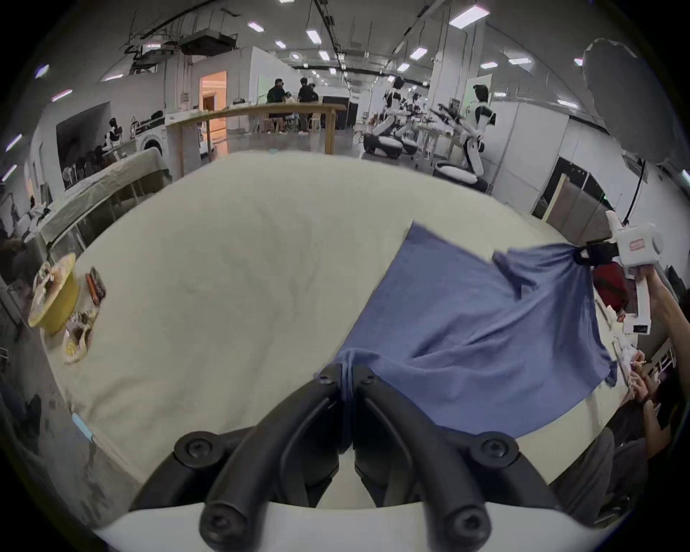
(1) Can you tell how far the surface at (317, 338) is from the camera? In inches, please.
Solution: It's 8.4 in away.
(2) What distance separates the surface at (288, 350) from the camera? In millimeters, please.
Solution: About 198 mm from the camera.
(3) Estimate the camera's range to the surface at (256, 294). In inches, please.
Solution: Depth: 9.6 in.
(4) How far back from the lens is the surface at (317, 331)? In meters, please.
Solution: Close to 0.218 m.
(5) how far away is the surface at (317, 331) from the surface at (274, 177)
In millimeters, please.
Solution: Estimated: 548 mm.
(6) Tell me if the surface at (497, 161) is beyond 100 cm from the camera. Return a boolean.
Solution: true
